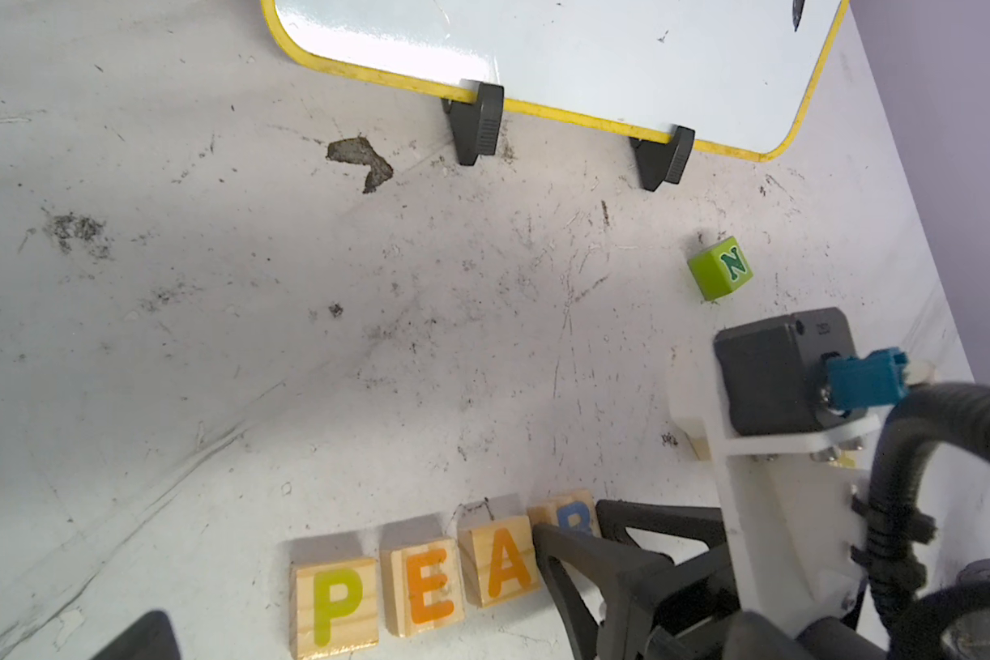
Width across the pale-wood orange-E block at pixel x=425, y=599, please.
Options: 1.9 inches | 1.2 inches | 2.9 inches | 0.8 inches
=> 1.2 inches
